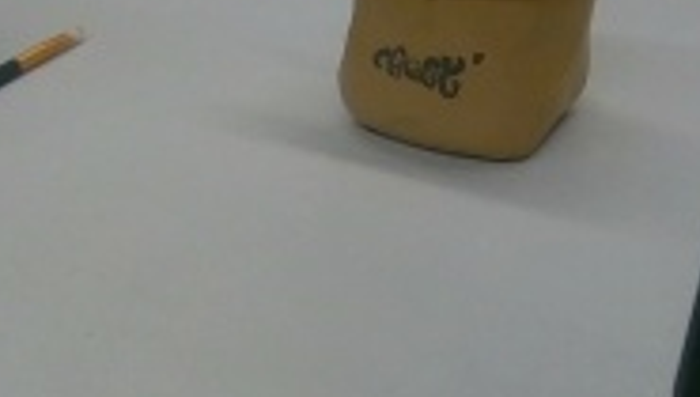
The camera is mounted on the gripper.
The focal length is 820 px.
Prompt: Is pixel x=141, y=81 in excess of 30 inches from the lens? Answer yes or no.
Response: no

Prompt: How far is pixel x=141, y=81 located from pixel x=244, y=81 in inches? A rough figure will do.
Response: about 2 inches

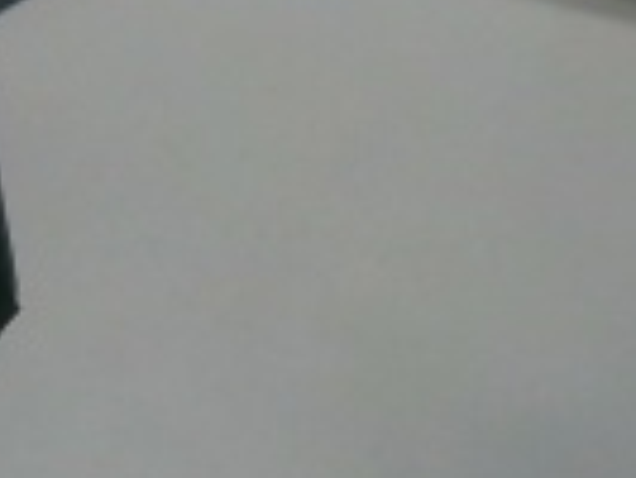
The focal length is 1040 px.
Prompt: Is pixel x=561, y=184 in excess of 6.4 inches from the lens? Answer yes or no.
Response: yes

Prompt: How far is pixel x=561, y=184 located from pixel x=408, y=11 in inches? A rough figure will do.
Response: about 4 inches

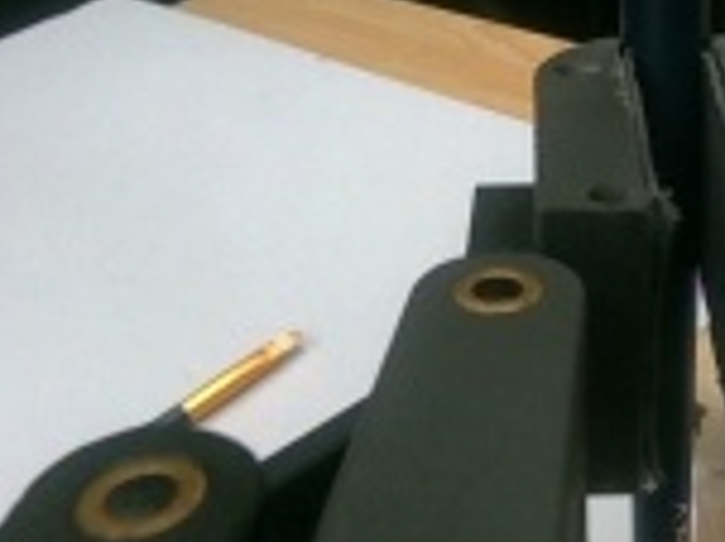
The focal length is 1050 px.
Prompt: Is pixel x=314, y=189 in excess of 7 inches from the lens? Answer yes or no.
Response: yes

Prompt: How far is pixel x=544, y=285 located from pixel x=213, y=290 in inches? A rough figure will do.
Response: about 13 inches

